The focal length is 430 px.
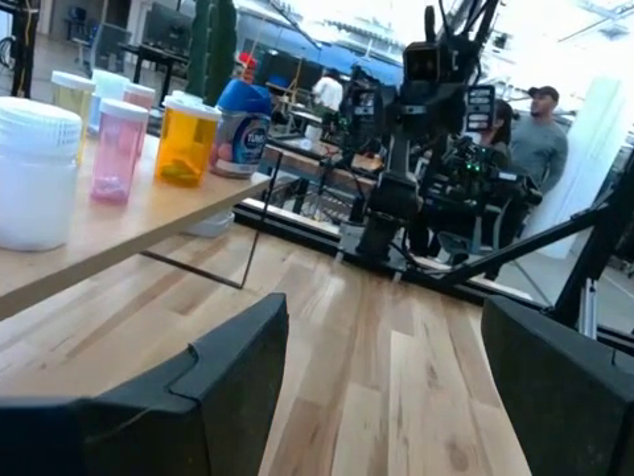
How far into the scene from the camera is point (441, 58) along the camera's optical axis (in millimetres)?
609

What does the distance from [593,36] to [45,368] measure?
17.385 feet

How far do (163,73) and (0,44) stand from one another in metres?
1.740

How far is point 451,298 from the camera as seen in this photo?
0.741m

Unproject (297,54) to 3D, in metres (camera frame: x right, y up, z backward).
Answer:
(-0.194, 1.960, -4.625)

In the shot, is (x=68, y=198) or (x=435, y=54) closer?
(x=68, y=198)

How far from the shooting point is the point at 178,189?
357 mm

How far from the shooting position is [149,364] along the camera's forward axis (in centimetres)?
37.7

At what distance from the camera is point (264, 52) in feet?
15.127

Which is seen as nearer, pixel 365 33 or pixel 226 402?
pixel 226 402

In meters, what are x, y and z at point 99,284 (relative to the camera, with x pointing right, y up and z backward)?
(-0.228, -0.050, -0.472)

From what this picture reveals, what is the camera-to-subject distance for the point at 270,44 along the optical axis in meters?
4.675

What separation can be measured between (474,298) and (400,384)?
349 millimetres

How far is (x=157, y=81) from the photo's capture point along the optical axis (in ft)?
18.228

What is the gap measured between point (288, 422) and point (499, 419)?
0.236 m

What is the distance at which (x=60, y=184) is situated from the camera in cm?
20.1

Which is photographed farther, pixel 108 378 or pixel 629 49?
pixel 629 49

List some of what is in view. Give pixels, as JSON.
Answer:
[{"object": "person", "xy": [540, 132]}]
